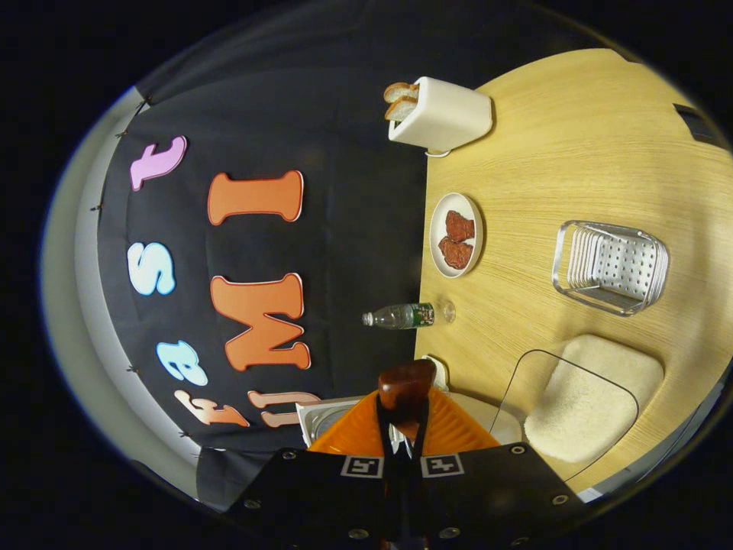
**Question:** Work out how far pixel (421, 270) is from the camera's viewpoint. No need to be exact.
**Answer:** 30 inches

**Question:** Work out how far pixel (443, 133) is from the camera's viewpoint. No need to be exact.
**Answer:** 15 inches

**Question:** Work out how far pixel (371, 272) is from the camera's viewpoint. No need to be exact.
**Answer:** 29 inches

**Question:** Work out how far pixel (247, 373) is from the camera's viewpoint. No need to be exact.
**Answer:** 29 inches

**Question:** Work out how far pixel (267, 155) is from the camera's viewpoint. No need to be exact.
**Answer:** 24 inches

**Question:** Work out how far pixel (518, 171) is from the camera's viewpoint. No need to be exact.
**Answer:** 12 inches

